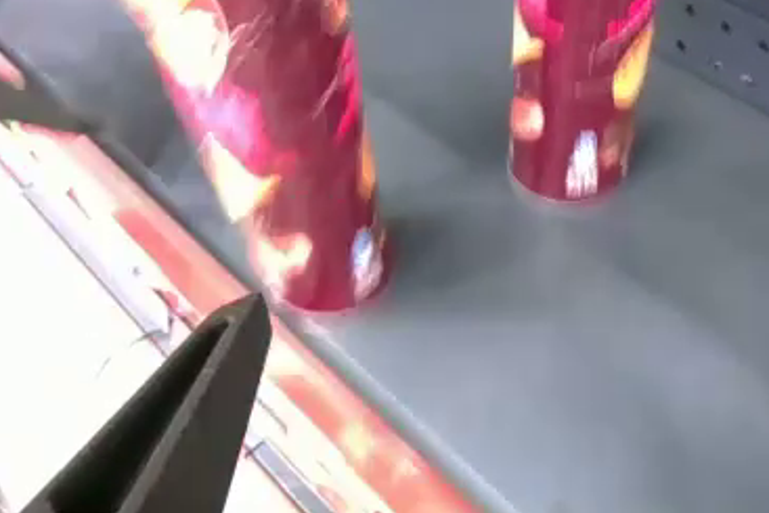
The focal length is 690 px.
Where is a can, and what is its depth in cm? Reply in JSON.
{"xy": [585, 13], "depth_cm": 26.8}
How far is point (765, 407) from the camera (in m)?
0.31
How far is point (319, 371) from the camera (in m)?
0.32
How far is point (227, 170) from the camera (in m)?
0.25
